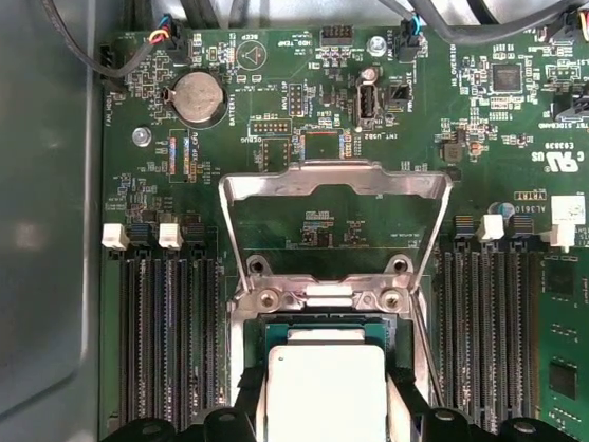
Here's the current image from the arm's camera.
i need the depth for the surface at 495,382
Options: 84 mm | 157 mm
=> 157 mm
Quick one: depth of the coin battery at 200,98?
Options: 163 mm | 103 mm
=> 163 mm
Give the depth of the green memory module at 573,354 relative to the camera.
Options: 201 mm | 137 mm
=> 137 mm
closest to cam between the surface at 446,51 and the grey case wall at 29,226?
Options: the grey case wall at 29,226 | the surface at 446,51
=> the grey case wall at 29,226
